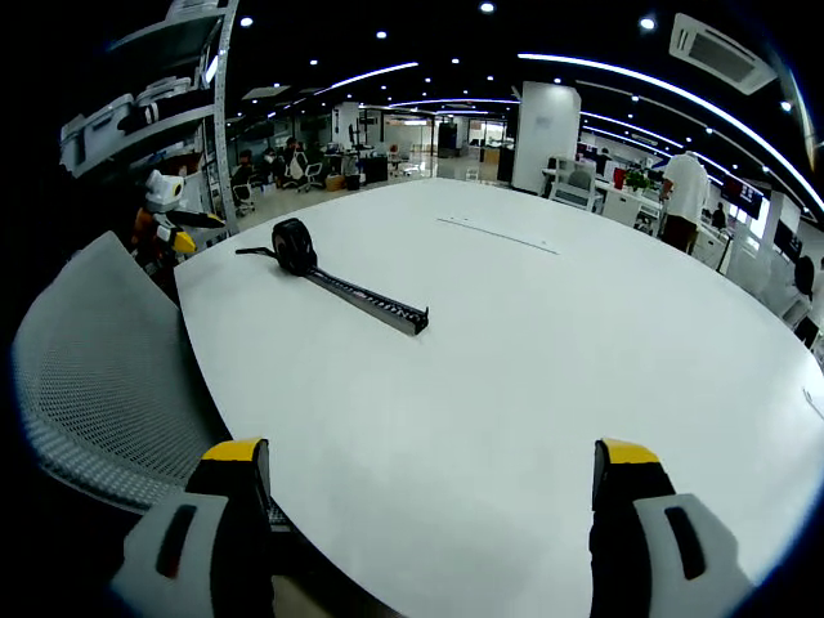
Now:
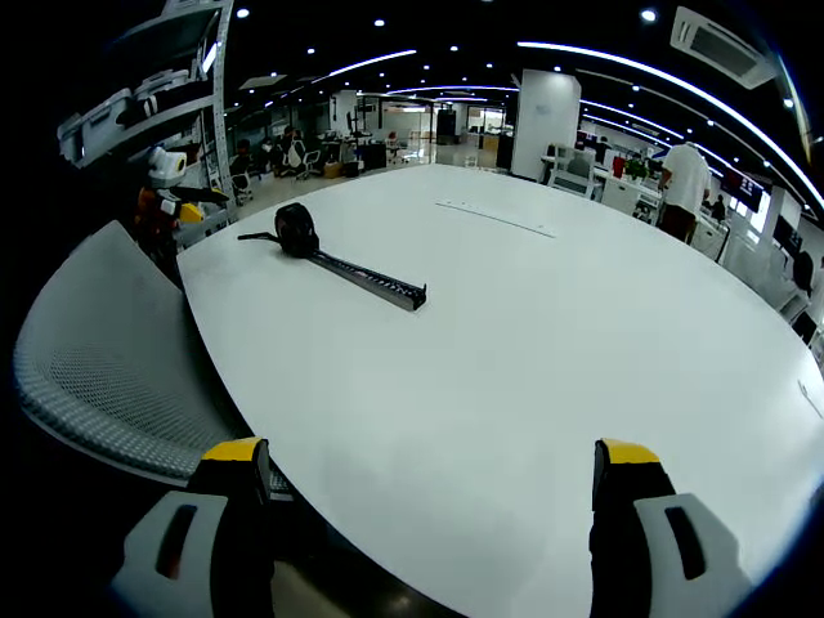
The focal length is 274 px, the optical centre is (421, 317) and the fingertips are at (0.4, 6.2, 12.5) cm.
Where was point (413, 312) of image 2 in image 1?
[414, 337]
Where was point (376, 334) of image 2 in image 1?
[375, 360]
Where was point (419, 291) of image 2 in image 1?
[420, 315]
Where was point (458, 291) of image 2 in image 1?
[461, 310]
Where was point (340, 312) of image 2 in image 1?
[338, 335]
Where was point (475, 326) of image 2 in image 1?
[479, 350]
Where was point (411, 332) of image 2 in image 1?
[411, 357]
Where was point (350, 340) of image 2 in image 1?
[348, 367]
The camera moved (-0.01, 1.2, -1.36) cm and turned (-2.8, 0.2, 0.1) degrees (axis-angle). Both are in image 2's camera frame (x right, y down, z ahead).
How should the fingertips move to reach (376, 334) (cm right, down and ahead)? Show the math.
Same point in image 1: (375, 360)
Lens distortion: too large to triangulate
Depth by eye: about 29.6 cm
Right of the camera: about -5.0 cm
Down from the camera: about 1.9 cm
Offset = (right, down, depth) - fingertips = (-5.0, 1.9, 29.6) - (0.4, 6.2, 12.5) = (-5.4, -4.3, 17.1) cm
Between the fingers? no
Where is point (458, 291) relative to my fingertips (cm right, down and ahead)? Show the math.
Same point in image 1: (461, 310)
Lens distortion: small
Without the rotation = (461, 310) rotated by (2.8, -0.2, -0.1) degrees = (460, 297)
Parallax in y = 297 - 291 = 6 px, too small to triangulate
Depth by eye: about 36.1 cm
Right of the camera = (x - centre x) * depth / focal length = (458 - 421) * 36.1 / 274 = 4.9 cm
Down from the camera = (y - centre y) * depth / focal length = (291 - 317) * 36.1 / 274 = -3.4 cm
Offset = (right, down, depth) - fingertips = (4.9, -3.4, 36.1) - (0.4, 6.2, 12.5) = (4.5, -9.6, 23.6) cm
Between the fingers? no
